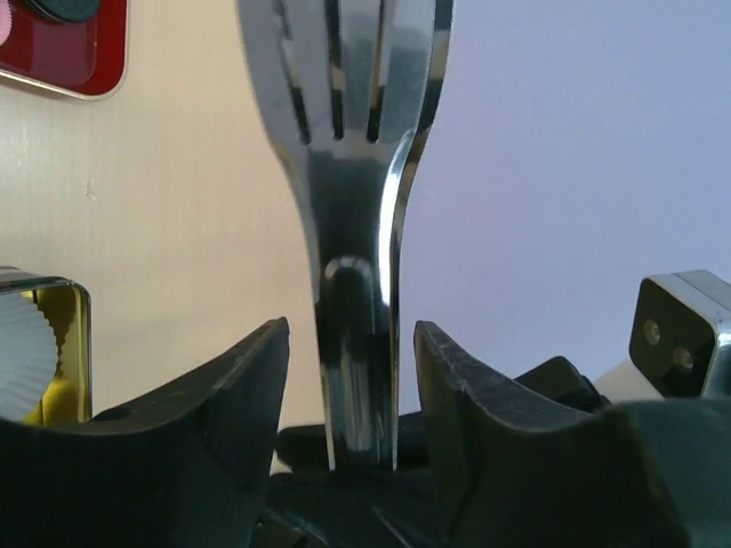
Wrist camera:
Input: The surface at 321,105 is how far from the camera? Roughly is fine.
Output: 0.10 meters
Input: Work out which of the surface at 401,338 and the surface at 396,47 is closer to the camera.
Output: the surface at 396,47
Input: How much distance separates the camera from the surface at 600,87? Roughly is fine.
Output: 0.59 meters
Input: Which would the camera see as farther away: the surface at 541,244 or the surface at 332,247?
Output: the surface at 541,244
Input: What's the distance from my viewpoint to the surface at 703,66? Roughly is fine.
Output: 0.54 meters
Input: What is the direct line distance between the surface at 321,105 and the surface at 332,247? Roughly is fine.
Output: 0.04 meters
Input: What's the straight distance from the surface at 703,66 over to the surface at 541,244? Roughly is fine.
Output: 0.28 meters
